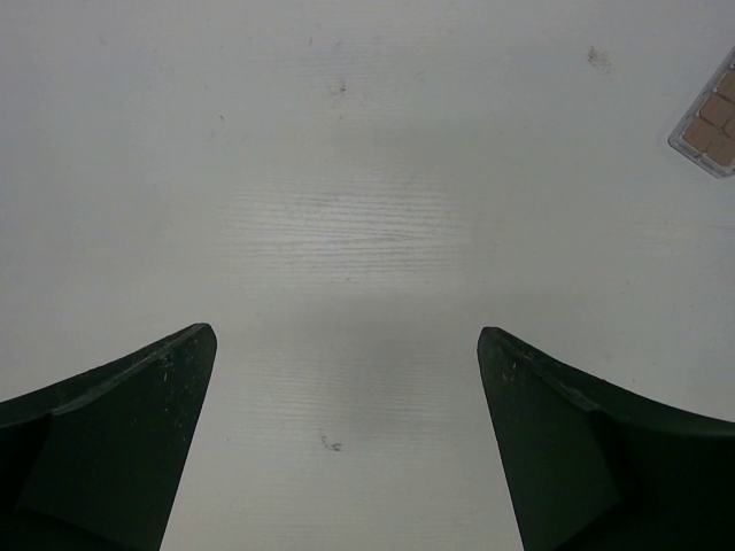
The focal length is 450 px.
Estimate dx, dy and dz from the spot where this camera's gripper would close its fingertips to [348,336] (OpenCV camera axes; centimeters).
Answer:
(-0.6, 2.4, 19.3)

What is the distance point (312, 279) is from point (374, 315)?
0.178 feet

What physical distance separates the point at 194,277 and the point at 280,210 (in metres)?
0.084

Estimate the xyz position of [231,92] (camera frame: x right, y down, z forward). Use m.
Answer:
(-0.100, -0.145, 0.339)

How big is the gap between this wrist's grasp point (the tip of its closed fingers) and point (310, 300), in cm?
19.6

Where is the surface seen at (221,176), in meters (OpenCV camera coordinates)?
(-0.108, -0.081, 0.341)

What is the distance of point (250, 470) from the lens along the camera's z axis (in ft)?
1.139

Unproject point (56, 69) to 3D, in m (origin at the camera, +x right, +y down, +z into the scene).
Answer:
(-0.236, -0.165, 0.342)

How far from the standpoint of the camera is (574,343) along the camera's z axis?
0.338 meters

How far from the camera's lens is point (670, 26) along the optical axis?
33.0 cm

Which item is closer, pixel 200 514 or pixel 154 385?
pixel 154 385

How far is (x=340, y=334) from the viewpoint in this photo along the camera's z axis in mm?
342

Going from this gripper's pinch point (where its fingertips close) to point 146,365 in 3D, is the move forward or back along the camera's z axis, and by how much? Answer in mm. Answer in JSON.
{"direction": "back", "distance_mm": 45}

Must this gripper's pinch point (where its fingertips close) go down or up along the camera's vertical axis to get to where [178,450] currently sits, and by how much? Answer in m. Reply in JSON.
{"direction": "down", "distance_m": 0.029}

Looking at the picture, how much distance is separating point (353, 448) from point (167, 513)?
0.241 metres

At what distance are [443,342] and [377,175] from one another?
13.6cm

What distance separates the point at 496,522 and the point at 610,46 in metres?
0.371

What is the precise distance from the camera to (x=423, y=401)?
1.123 ft

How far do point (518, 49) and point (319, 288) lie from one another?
23.3cm

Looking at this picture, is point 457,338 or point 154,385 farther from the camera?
point 457,338

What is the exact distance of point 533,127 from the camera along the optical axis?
335mm

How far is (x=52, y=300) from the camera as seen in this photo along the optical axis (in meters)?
0.347

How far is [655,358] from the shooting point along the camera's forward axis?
1.104ft

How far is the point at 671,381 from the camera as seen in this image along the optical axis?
337 mm
